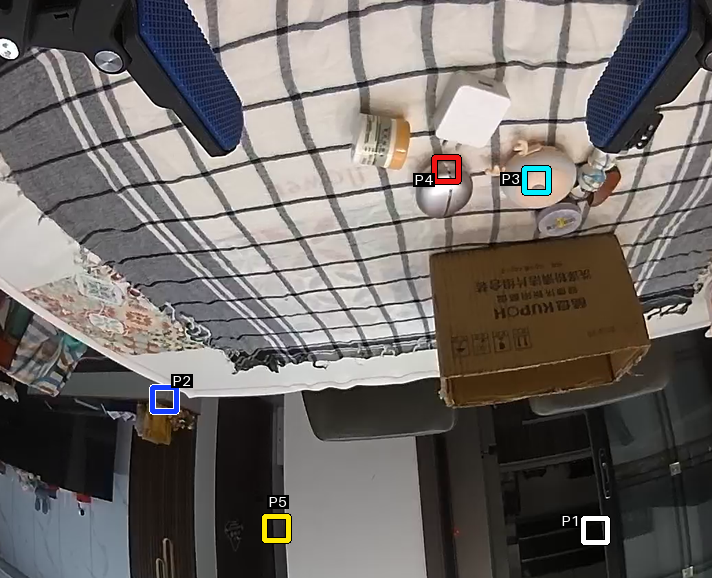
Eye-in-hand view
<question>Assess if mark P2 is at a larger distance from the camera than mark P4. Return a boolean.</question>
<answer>true</answer>
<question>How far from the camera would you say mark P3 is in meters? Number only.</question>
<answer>0.331</answer>
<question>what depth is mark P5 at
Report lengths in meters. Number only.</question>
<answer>3.473</answer>
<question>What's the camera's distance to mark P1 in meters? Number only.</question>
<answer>2.783</answer>
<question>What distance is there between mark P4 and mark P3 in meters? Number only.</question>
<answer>0.079</answer>
